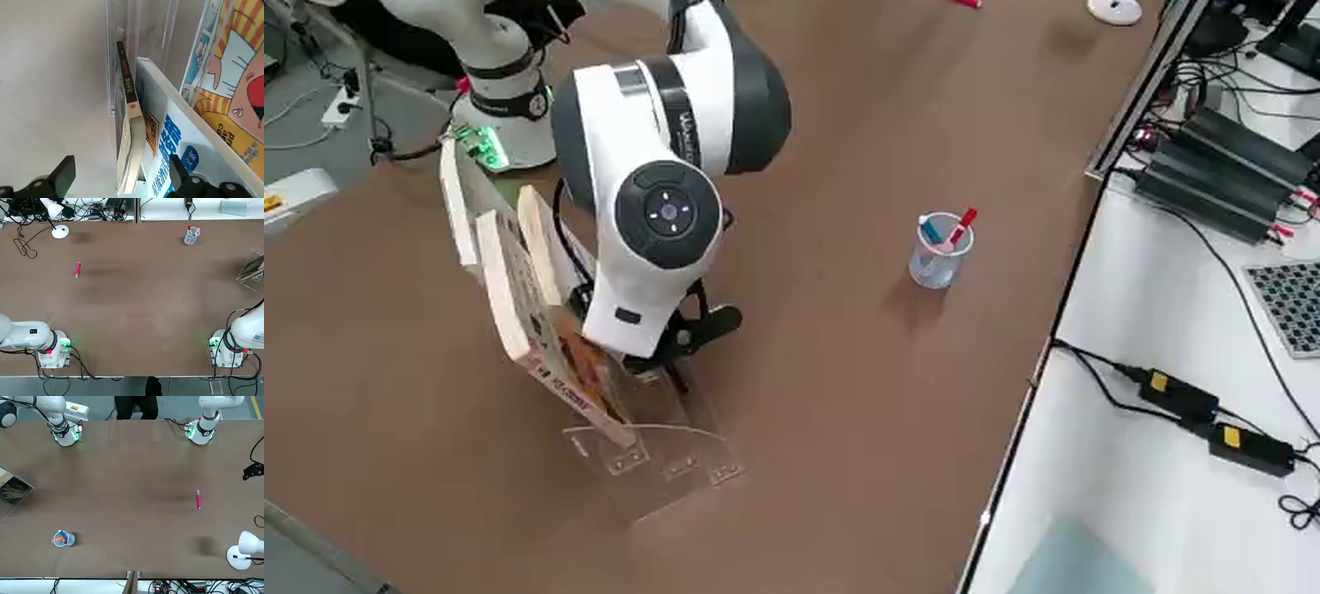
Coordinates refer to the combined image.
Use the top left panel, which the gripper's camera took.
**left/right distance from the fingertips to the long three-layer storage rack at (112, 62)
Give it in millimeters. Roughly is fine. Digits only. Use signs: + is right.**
-34

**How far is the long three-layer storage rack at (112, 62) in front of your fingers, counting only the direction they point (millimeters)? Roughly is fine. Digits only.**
193

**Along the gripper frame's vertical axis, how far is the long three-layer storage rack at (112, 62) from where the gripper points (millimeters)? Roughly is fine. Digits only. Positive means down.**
-111

